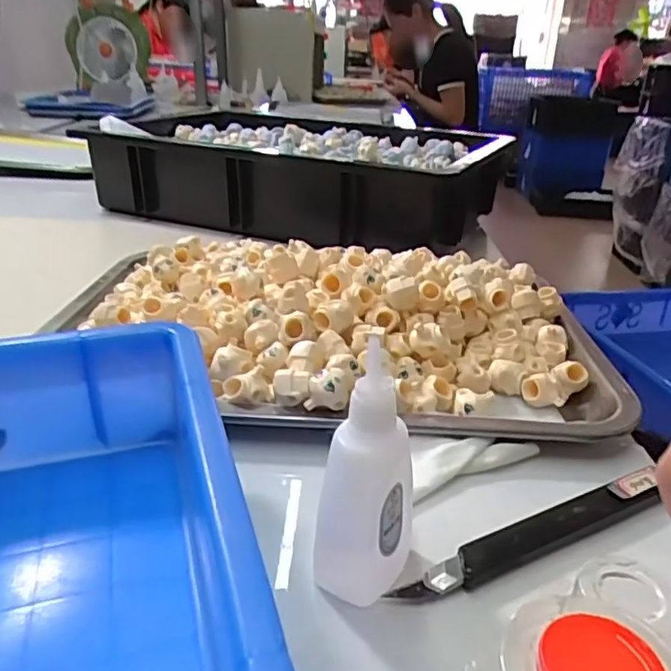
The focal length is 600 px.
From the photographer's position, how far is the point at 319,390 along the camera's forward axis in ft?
0.974

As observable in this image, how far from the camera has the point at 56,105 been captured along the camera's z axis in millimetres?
1303

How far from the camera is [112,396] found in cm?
28.3

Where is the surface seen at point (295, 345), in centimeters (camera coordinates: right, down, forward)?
(-2.1, 0.5, 32.3)

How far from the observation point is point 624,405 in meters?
0.311

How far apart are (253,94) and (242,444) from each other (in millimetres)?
1457

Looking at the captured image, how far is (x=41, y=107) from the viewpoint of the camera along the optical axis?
1292 millimetres

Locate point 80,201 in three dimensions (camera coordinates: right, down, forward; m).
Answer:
(-0.305, -0.161, 0.721)

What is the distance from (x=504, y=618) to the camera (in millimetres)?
219

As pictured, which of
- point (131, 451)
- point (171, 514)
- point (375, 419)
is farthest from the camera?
point (131, 451)

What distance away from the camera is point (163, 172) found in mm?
640

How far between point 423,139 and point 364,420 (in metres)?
0.642

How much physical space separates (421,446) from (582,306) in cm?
59.2

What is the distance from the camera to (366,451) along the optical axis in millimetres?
201

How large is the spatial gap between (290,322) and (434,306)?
0.312ft

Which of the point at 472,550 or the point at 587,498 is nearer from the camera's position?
the point at 472,550

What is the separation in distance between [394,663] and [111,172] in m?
0.611

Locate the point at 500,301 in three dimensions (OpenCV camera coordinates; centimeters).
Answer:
(10.7, -2.2, 38.6)

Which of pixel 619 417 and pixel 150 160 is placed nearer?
pixel 619 417

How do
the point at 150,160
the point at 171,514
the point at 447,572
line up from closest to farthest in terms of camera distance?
1. the point at 447,572
2. the point at 171,514
3. the point at 150,160

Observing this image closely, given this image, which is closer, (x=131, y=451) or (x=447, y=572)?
(x=447, y=572)

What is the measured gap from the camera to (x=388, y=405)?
0.202 m

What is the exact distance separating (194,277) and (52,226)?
34.0cm
